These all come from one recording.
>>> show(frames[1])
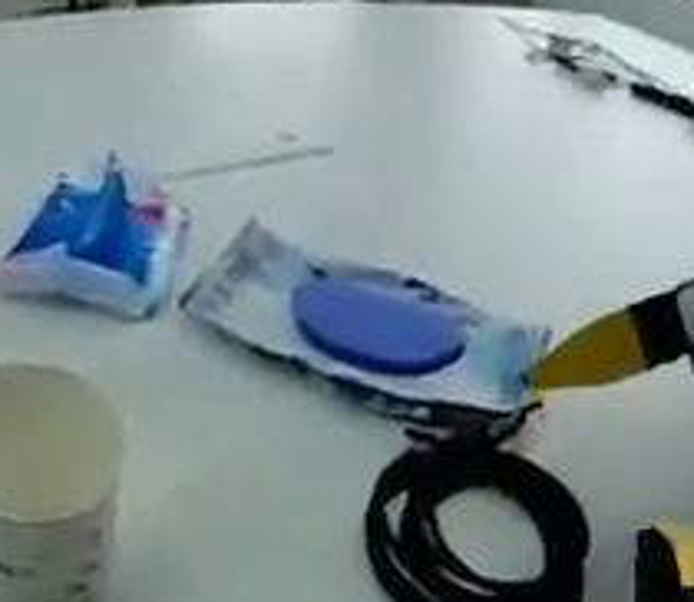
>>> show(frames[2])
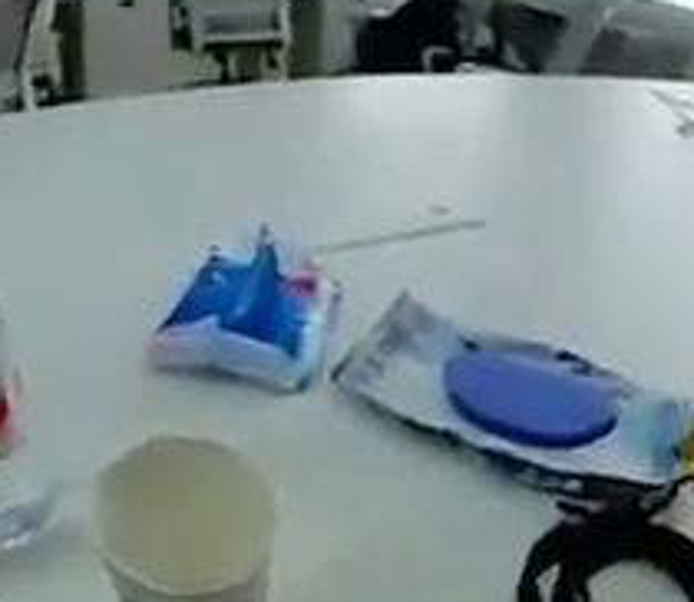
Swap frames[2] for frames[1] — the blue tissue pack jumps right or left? left
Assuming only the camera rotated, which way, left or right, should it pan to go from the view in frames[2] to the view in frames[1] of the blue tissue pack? right
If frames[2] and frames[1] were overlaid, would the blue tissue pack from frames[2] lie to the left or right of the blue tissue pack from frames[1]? right
